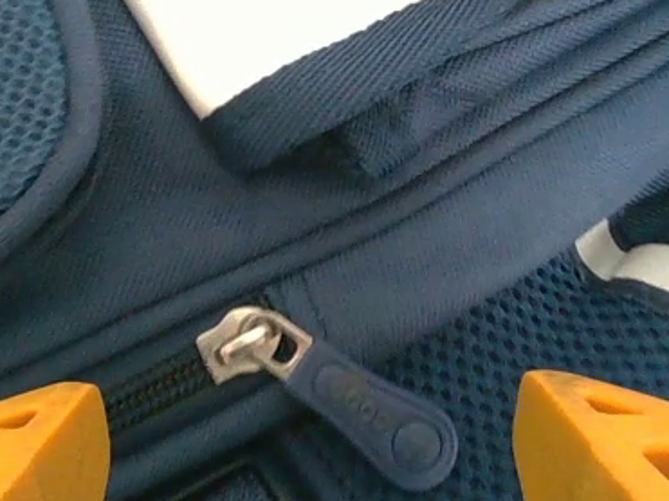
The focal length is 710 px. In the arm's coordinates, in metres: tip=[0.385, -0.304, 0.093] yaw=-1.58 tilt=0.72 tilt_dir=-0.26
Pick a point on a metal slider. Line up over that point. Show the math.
Metal slider: at (253, 346)
Going straight down, the gripper lands at: (291, 401)
Offset right in the image ≈ -0.006 m
Offset up in the image ≈ 0.008 m
Image right, in the arm's axes = (cos(yaw), sin(yaw)) = (cos(-1.58), sin(-1.58)) = (-0.009, -1.000)
Image up, in the arm's axes = (-sin(yaw), cos(yaw)) = (1.000, -0.009)
Move = offset right × image right + offset up × image up = -0.006 × (-0.009, -1.000) + 0.008 × (1.000, -0.009) = (0.008, 0.006) m
Target = tip + move = (0.385, -0.304) + (0.008, 0.006) = (0.393, -0.298) m
Distance to move = √(0.008² + 0.006²) = 0.010 m
Already lined up (within 0.02 m)? 0.010 < 0.02, so yes
